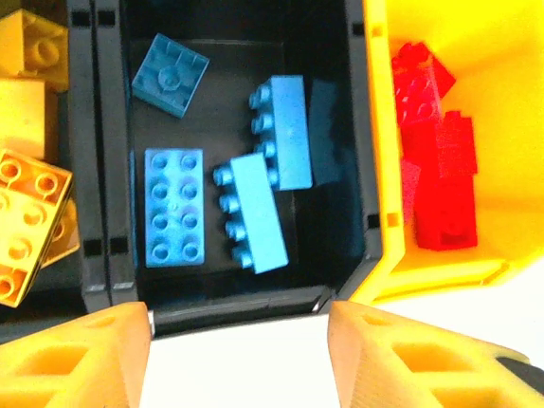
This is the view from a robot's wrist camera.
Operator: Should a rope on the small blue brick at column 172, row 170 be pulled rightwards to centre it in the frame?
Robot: Yes
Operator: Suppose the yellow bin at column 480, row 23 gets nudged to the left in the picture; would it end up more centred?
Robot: Yes
